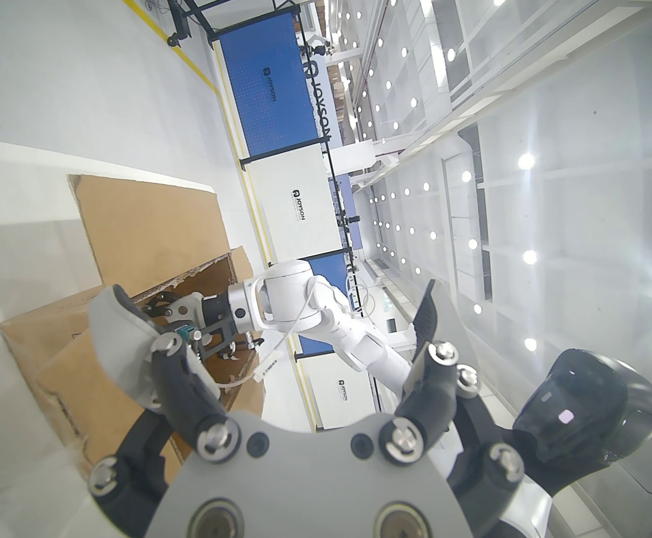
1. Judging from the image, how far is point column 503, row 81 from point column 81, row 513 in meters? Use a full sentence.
The actual distance between point column 503, row 81 and point column 81, row 513 is close to 4.992 m.
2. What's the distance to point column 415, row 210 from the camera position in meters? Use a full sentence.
The distance between the lens and point column 415, row 210 is 6.715 m.
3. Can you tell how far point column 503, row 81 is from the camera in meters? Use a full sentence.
Relative to the camera, point column 503, row 81 sits at a depth of 3.080 m.
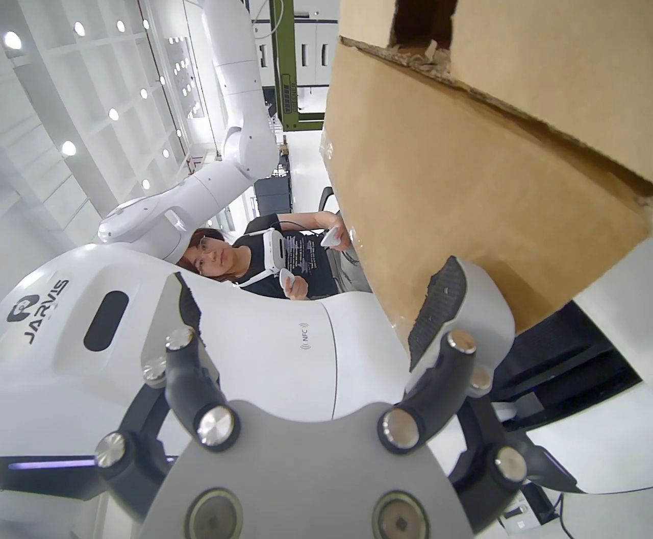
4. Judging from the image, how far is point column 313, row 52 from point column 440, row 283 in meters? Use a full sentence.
The actual distance between point column 313, row 52 and point column 440, row 283 is close to 1.885 m.
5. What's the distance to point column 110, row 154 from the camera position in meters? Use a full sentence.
The distance between the lens and point column 110, row 154 is 4.552 m.
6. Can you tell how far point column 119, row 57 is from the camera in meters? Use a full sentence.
Relative to the camera, point column 119, row 57 sits at a depth of 4.600 m.
